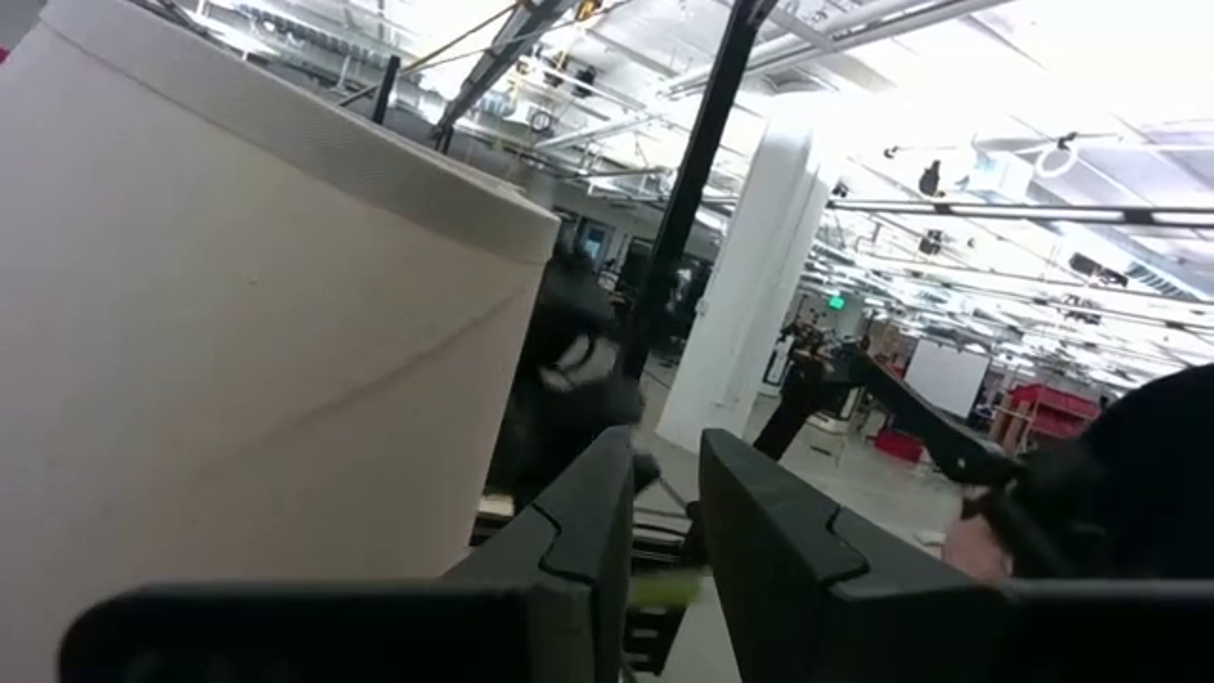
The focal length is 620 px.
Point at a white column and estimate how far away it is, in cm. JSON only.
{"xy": [793, 167], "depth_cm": 347.3}
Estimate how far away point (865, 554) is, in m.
0.062
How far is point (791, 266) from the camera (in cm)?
358.1
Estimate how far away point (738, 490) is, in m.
0.081
